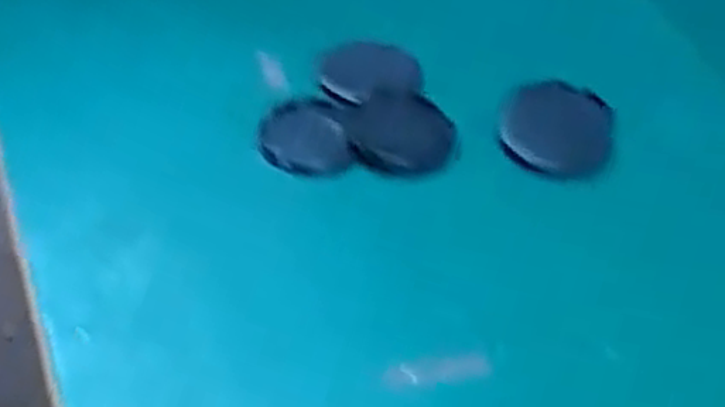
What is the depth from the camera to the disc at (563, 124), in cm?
47.5
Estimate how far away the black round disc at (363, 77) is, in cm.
49.9
